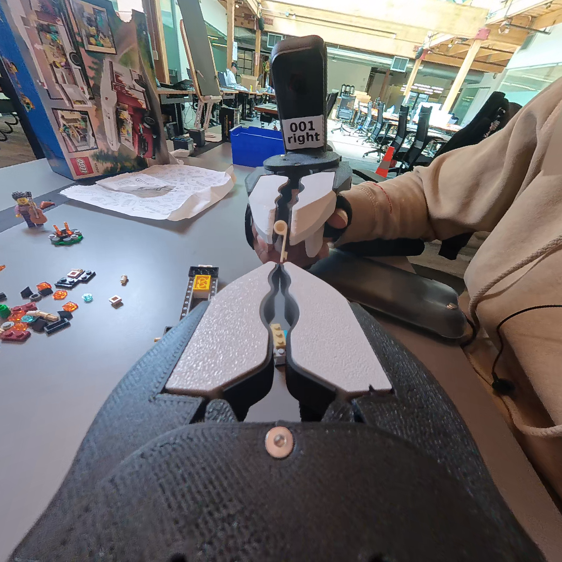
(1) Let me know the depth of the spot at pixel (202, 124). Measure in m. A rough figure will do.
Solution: 1.16 m
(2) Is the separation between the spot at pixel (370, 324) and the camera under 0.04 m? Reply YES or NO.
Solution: NO
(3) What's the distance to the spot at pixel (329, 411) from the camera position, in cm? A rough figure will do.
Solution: 6 cm
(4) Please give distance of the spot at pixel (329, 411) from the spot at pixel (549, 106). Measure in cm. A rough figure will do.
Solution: 37 cm
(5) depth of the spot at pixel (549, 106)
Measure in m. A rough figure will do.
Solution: 0.24 m
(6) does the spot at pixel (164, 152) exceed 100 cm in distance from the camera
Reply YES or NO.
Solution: NO
